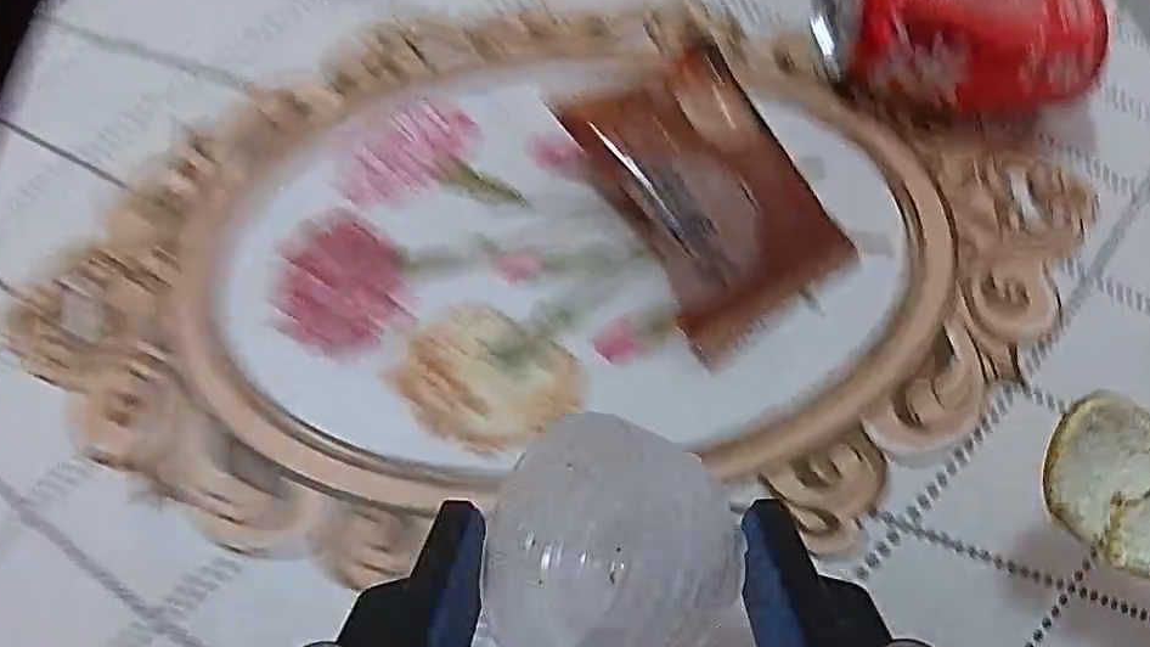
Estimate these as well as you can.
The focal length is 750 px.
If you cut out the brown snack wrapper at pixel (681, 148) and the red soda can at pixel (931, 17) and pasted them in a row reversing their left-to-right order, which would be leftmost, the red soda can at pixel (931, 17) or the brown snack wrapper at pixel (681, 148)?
The red soda can.
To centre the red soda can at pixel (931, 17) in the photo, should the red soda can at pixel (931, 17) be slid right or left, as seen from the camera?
Left.
